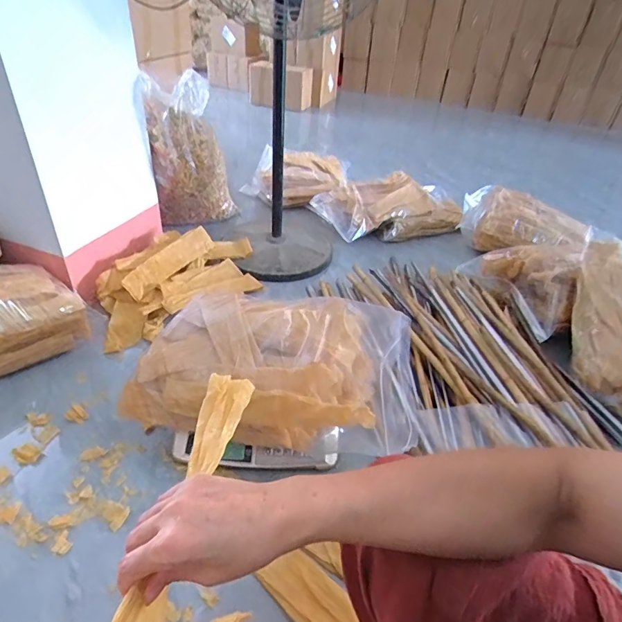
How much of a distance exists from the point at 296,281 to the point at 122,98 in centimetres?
71.4

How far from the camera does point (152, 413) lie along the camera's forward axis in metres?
0.825

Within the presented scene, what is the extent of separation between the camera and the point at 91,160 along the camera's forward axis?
1.373 meters

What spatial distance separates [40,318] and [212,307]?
1.376 ft

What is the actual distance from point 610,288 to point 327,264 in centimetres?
78.7

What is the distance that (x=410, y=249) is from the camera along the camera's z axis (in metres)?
1.613

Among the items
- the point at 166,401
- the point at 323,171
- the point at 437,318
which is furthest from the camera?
the point at 323,171

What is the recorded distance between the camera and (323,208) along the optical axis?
1.667m

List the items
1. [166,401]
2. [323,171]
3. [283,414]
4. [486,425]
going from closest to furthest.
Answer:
[283,414] < [166,401] < [486,425] < [323,171]

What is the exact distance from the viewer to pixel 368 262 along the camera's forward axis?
154.3 centimetres

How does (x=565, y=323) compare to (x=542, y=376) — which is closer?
(x=542, y=376)

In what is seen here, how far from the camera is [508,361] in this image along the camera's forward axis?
1018mm

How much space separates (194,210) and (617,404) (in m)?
1.369

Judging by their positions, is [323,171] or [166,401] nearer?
[166,401]

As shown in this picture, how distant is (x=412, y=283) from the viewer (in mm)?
1361

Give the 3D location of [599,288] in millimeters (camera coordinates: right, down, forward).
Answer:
(755, -59, 1147)

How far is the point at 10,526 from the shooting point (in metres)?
0.767

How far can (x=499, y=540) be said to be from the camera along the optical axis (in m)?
0.328

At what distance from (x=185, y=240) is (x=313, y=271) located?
1.379 feet

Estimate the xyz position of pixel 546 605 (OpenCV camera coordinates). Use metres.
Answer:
(0.192, 0.240, 0.357)

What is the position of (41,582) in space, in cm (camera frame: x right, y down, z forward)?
(-43.5, 43.8, 70.8)

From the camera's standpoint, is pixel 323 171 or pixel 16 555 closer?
pixel 16 555

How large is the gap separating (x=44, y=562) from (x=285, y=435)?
1.478 feet
